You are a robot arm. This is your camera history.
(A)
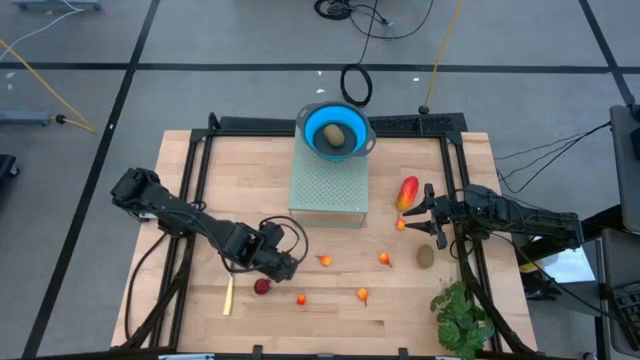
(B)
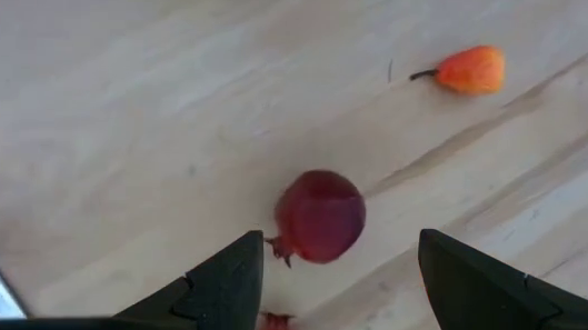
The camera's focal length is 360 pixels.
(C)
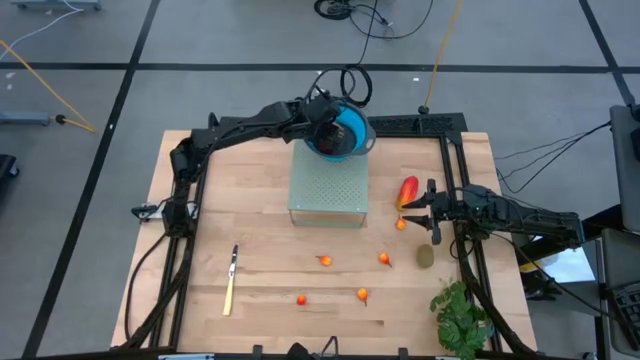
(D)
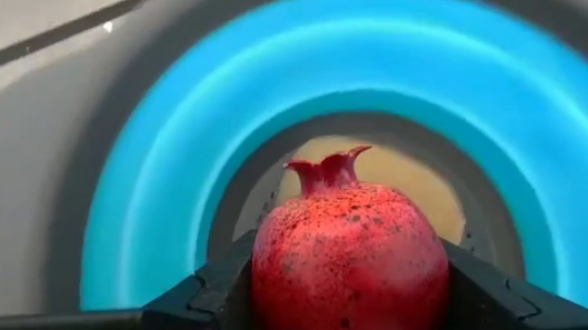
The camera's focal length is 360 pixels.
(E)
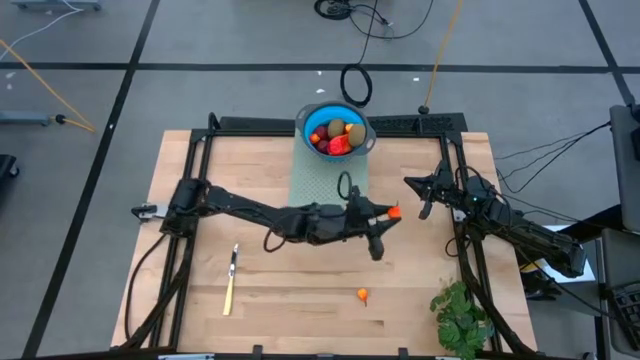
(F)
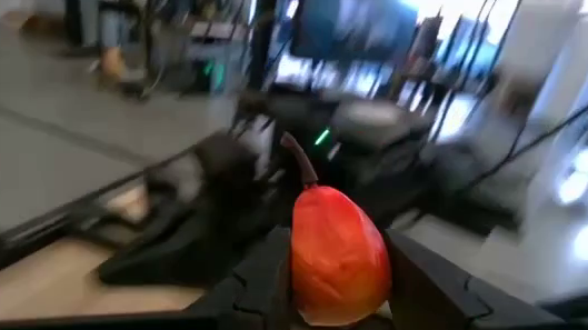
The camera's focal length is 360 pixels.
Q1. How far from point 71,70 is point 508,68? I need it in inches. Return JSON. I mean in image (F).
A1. {"estimate_in": 212.0}

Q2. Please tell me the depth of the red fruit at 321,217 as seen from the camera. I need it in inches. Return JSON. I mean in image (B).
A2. {"estimate_in": 6.9}

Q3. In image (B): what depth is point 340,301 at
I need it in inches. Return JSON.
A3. {"estimate_in": 8.6}

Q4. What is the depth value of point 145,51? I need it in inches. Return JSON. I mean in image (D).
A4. {"estimate_in": 3.6}

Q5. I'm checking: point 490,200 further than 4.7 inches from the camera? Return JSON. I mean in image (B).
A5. {"estimate": true}

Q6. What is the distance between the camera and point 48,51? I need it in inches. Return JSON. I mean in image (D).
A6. {"estimate_in": 54.5}

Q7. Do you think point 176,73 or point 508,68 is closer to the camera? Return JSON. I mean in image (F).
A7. {"estimate": "point 508,68"}

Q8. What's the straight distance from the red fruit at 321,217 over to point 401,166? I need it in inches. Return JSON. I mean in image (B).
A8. {"estimate_in": 2.9}

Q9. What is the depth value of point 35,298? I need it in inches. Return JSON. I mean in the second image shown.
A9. {"estimate_in": 7.6}

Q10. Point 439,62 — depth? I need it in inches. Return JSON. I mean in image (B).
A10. {"estimate_in": 8.7}

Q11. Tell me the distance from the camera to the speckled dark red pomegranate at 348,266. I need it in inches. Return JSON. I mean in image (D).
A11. {"estimate_in": 2.6}

